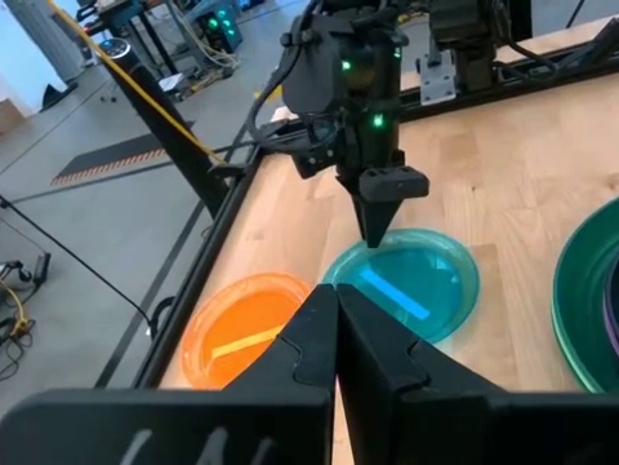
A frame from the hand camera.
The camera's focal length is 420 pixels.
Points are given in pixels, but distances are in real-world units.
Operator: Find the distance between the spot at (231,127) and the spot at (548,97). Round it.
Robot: Roughly 3.0 m
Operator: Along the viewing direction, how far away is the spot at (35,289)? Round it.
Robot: Roughly 2.6 m
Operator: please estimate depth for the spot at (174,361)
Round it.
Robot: Roughly 0.5 m
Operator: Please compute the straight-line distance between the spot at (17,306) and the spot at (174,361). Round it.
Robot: Roughly 2.6 m
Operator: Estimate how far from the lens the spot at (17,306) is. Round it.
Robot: Roughly 2.5 m
